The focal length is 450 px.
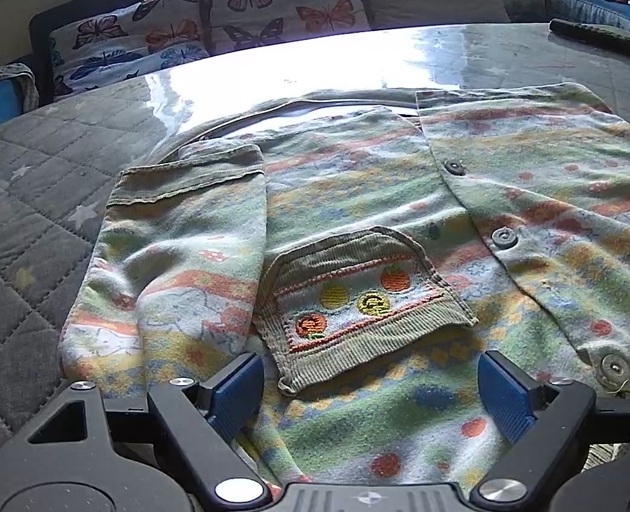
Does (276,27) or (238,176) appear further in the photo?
(276,27)

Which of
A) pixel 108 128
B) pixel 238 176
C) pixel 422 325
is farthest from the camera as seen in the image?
pixel 108 128

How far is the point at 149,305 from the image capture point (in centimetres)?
17.7

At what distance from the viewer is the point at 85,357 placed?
0.531ft

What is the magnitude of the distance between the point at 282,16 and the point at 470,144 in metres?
1.473

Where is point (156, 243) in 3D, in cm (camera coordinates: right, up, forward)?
(-8.4, 0.6, 23.1)

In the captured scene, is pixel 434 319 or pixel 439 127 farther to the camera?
pixel 439 127

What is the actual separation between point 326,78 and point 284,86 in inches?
1.59

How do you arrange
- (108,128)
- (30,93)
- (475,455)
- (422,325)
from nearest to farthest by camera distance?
1. (475,455)
2. (422,325)
3. (108,128)
4. (30,93)

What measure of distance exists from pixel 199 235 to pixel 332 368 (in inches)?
4.24

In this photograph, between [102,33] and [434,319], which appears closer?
[434,319]

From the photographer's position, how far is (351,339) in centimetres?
17.1

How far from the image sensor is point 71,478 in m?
0.060

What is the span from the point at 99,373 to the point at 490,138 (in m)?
0.274

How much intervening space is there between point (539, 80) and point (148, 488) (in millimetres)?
445

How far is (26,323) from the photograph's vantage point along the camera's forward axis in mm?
201

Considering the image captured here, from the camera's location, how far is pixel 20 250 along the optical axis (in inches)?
9.83

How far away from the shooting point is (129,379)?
0.517 ft

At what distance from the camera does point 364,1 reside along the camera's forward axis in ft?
5.185

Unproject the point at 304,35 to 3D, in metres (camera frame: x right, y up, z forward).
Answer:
(-0.055, 0.808, 1.528)

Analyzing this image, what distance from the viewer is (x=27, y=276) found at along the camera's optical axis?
0.229 metres

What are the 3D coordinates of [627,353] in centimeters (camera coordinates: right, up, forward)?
(11.8, -3.8, 13.9)

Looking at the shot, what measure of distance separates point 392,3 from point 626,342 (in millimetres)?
1762
